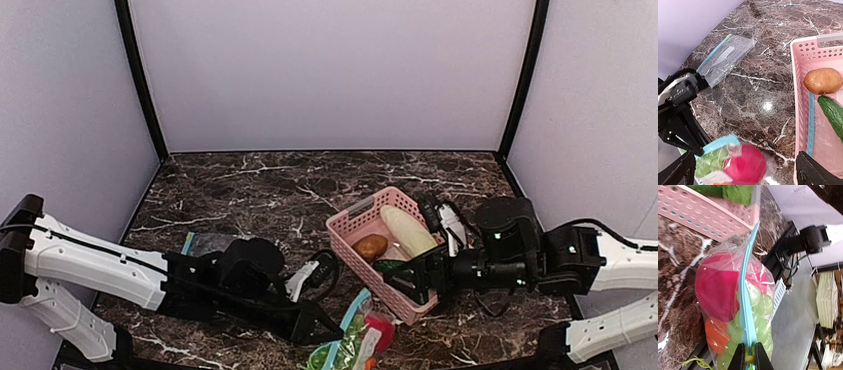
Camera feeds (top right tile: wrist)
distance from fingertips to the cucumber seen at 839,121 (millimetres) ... 203
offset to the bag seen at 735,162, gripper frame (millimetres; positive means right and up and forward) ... (-15, -78, 51)
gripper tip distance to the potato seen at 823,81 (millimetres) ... 213
